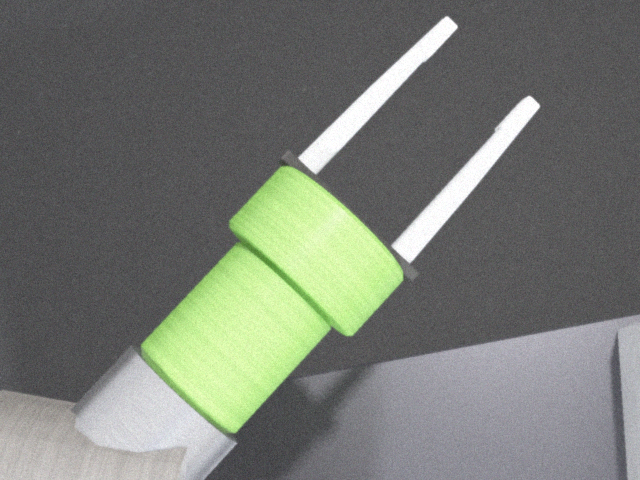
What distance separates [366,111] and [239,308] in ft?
0.382

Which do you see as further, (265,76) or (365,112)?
(265,76)

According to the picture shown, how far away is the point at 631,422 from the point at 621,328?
0.212 ft

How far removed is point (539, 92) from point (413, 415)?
0.854 m

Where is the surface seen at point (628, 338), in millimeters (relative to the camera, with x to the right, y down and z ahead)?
(207, 66, 731)

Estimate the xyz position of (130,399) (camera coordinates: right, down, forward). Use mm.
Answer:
(-85, 72, 491)

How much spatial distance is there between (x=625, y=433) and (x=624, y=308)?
739mm

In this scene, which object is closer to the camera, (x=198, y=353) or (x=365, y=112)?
(x=198, y=353)

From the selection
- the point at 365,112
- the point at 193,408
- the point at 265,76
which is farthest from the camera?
the point at 265,76

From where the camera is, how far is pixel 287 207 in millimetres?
500

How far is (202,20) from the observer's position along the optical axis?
1.549m

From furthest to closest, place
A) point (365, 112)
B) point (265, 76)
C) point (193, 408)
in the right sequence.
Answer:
point (265, 76) > point (365, 112) > point (193, 408)

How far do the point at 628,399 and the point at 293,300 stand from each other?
1.092 feet

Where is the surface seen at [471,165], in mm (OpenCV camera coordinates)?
(75, -37, 538)

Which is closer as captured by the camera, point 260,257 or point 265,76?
point 260,257

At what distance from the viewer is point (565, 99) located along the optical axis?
1508 millimetres

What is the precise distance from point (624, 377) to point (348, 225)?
334mm

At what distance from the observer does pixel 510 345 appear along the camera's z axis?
76.4 cm

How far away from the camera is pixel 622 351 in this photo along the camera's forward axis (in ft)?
2.460

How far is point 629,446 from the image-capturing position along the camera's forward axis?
0.738 m

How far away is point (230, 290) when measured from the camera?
503 millimetres

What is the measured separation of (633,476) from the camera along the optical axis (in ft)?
2.394

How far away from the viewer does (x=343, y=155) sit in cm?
150.9
